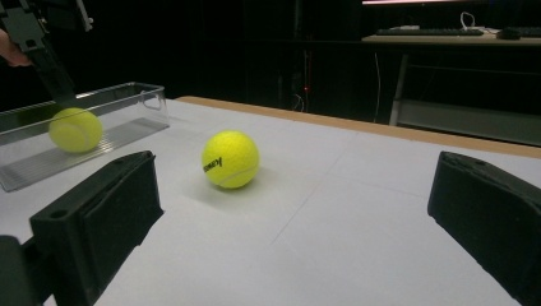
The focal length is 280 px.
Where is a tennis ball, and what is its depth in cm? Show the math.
Position in the image: (230, 156)
Endpoints: (230, 130), (230, 188)
Span in pixels = 188 - 130 = 58 px
Actual span ≈ 6.2 cm
Distance = focal length · actual span / span in pixels = 280 · 6.2 / 58 = 29.9 cm
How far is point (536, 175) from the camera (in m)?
0.334
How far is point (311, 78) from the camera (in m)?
1.913
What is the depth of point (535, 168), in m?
0.348
